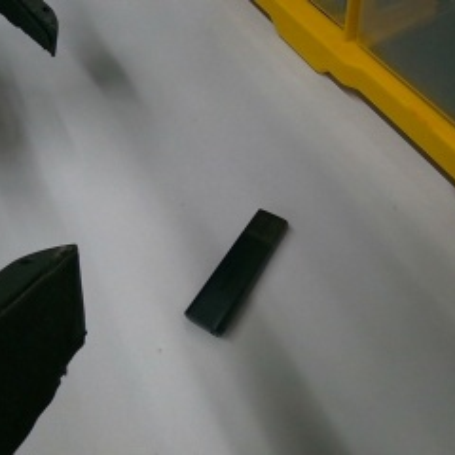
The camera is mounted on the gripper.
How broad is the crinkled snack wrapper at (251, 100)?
I don't see the crinkled snack wrapper anywhere in the frame.

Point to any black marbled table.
This photo doesn't show any black marbled table.

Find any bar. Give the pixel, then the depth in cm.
(237, 272), 18.0 centimeters

